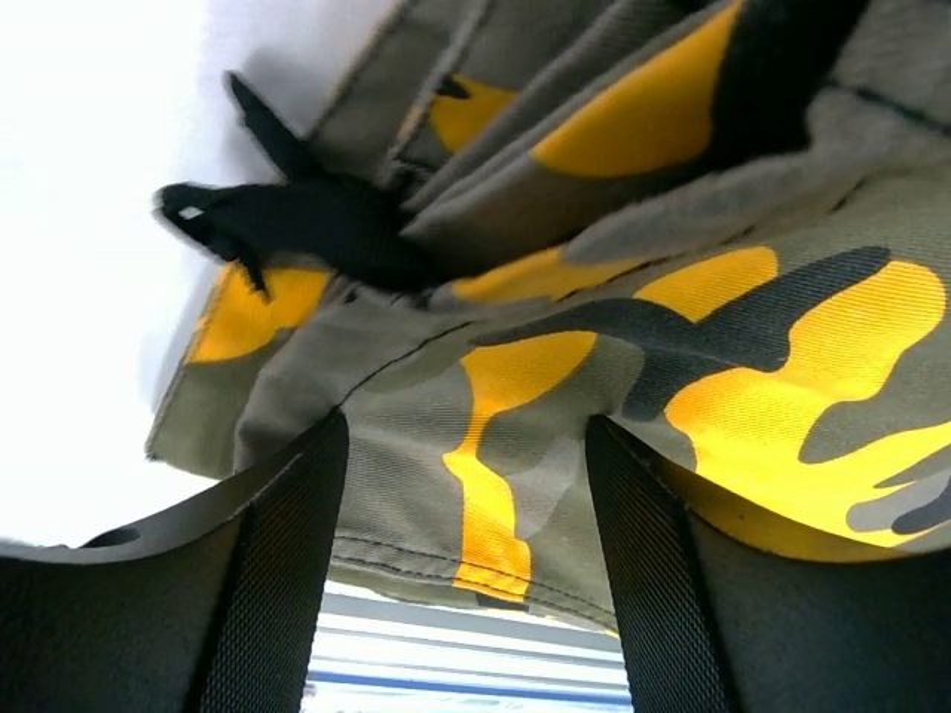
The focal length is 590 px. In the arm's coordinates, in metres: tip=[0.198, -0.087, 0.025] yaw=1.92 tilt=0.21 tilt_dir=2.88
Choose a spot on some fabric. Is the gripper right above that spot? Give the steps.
Fabric: at (507, 446)
Where the gripper would land: (463, 431)
Offset right in the picture ≈ 0.010 m
Offset up in the picture ≈ 0.003 m
Picture right, in the arm's axes = (cos(yaw), sin(yaw)) = (cos(1.92), sin(1.92)) = (-0.342, 0.940)
Picture up, in the arm's axes = (-sin(yaw), cos(yaw)) = (-0.940, -0.342)
Move = offset right × picture right + offset up × picture up = 0.010 × (-0.342, 0.940) + 0.003 × (-0.940, -0.342) = (-0.006, 0.008) m
New position = tip + move = (0.198, -0.087) + (-0.006, 0.008) = (0.192, -0.079) m
Length of the move = √((-0.006)² + 0.008²) = 0.010 m
Lined up (within 0.02 m)? 0.010 < 0.02, so yes
